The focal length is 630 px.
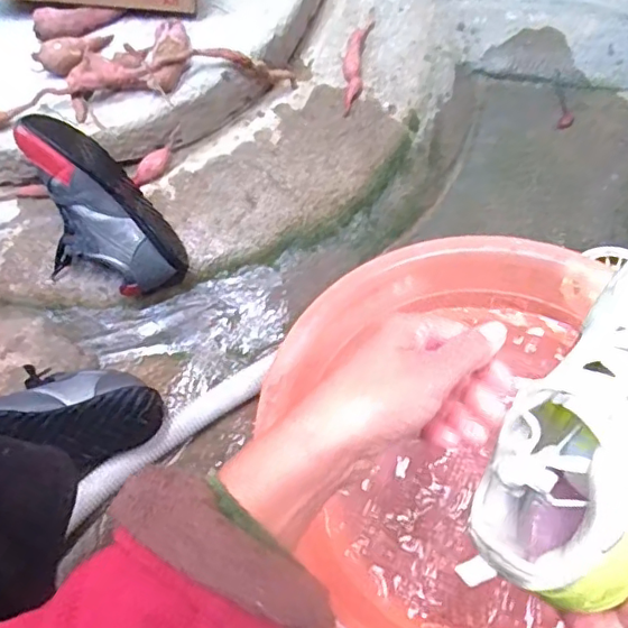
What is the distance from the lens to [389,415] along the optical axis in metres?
0.295

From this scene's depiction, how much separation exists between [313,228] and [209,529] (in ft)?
1.981

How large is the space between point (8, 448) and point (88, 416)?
215 millimetres

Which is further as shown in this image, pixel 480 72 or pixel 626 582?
pixel 480 72

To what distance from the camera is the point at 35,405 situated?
64.8 centimetres

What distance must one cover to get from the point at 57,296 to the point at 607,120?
2.615 ft

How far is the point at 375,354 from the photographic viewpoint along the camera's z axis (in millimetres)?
309

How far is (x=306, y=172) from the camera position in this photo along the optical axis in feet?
2.712

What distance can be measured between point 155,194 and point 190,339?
0.187 m

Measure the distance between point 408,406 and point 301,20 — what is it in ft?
2.422

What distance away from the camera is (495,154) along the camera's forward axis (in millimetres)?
916

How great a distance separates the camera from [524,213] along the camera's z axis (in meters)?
0.879

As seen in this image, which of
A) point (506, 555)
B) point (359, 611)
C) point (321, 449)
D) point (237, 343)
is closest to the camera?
point (321, 449)

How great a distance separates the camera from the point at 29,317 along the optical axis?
762mm

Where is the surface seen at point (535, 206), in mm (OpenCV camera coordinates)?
(310, -150, 882)

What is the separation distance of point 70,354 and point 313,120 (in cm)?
43.6

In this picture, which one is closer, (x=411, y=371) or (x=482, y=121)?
(x=411, y=371)

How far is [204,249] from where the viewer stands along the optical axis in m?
0.782

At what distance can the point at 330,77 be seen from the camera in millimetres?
878

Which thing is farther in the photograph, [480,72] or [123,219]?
[480,72]

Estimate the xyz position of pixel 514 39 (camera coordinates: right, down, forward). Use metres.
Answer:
(0.312, -0.428, 0.982)

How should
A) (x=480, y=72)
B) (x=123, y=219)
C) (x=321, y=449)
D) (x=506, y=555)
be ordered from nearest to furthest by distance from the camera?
(x=321, y=449) → (x=506, y=555) → (x=123, y=219) → (x=480, y=72)

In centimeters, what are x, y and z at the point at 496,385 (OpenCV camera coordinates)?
(10.4, 4.1, 35.8)
